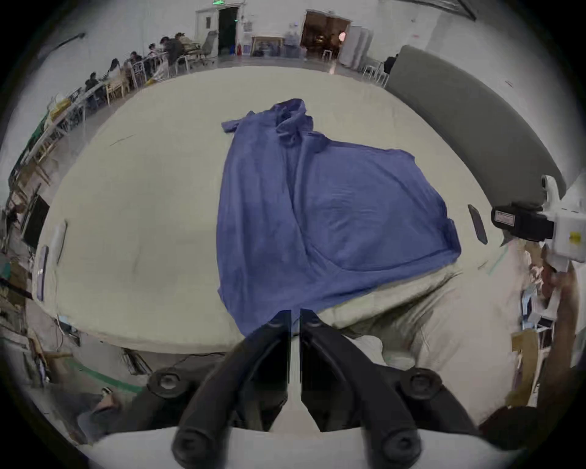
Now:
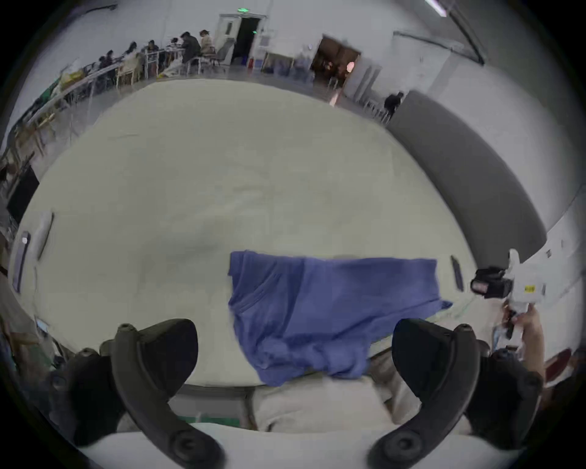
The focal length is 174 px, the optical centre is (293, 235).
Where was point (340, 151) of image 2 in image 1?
[333, 110]
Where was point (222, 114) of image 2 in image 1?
[209, 99]
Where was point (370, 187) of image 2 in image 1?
[368, 139]
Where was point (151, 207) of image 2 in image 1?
[149, 187]
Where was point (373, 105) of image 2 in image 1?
[372, 70]
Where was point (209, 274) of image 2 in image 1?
[199, 232]
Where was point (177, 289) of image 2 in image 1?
[172, 251]
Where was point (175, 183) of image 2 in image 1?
[168, 164]
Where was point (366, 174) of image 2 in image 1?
[362, 127]
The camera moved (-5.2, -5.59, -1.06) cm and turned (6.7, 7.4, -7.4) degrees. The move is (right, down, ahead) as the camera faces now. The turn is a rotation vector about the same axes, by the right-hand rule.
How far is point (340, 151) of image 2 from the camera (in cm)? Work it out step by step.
Same point in image 1: (333, 110)
Lens distortion: too large to triangulate
Depth by eye ≈ 60.7 cm
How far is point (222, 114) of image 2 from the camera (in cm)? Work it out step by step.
Same point in image 1: (209, 99)
Lens distortion: too large to triangulate
Depth by eye ≈ 50.9 cm
